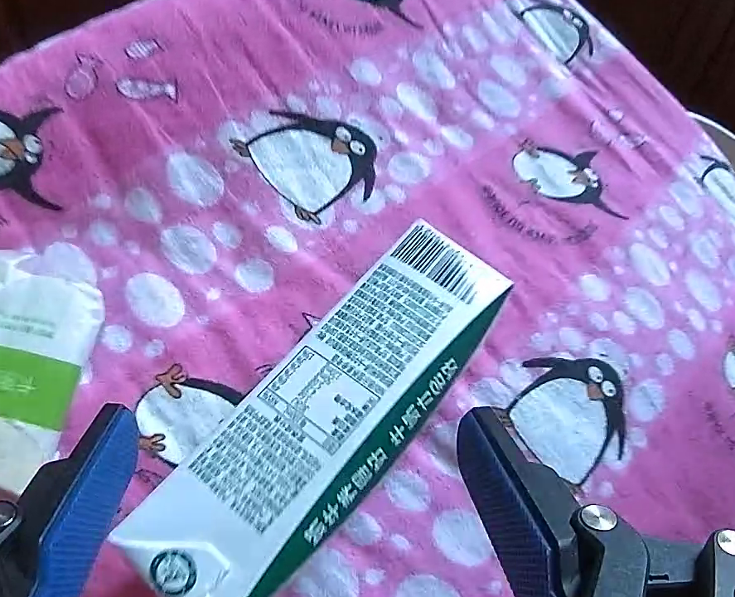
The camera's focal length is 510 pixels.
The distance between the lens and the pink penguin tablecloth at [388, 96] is 8.9 in.
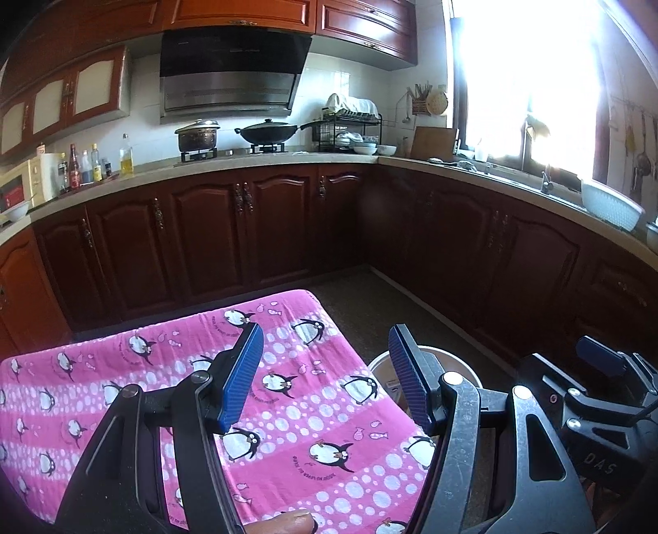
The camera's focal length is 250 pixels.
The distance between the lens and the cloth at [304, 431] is 11.3 in.
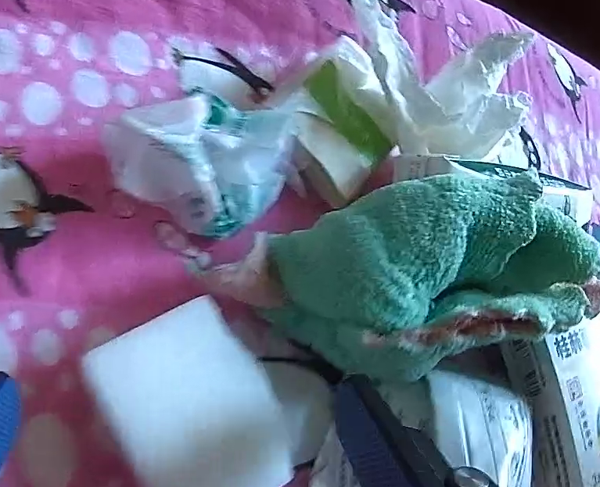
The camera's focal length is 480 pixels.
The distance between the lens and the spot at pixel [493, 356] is 7.0 in.
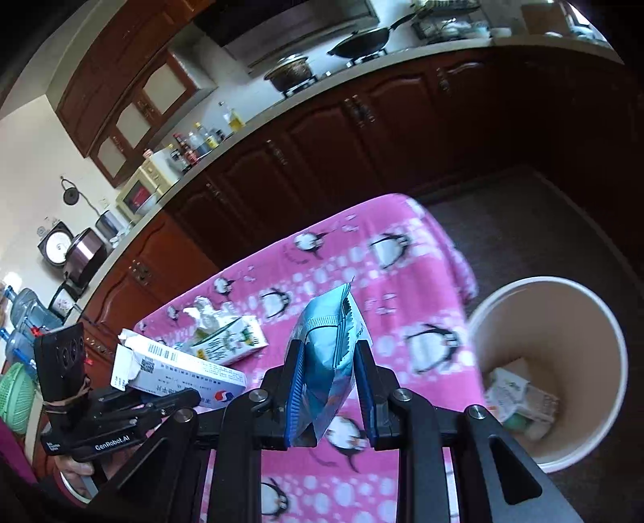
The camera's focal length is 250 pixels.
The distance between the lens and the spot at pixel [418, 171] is 42.2 in.
